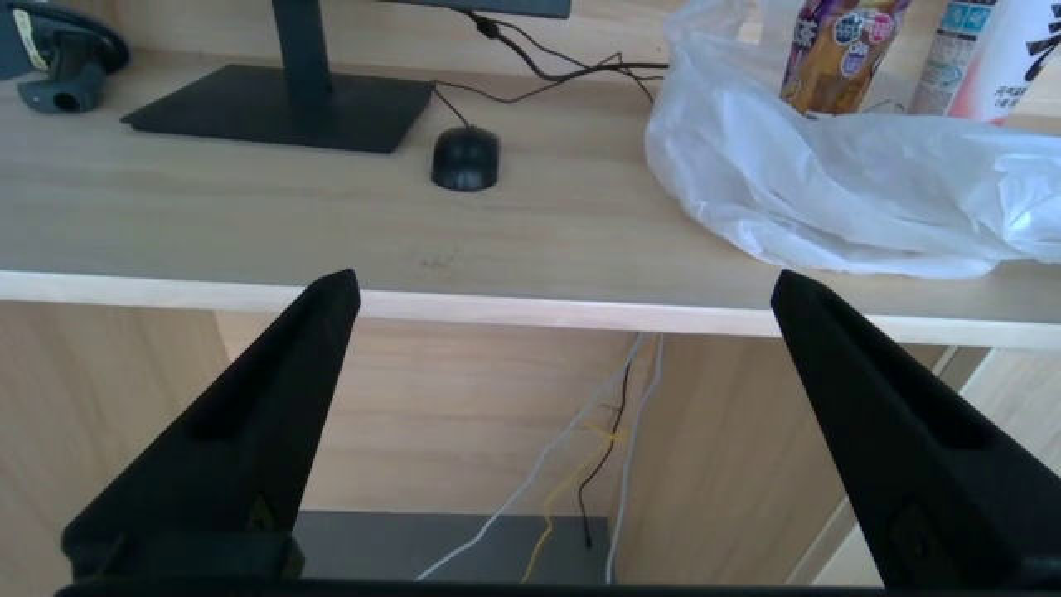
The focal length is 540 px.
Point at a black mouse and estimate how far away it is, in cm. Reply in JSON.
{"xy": [466, 165], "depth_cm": 39.2}
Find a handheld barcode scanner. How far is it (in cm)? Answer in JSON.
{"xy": [57, 42], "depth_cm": 48.2}
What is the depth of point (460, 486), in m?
1.10
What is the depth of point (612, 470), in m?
1.05
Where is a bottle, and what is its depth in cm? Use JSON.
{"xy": [997, 42], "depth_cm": 31.7}
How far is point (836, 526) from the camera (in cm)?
44.7
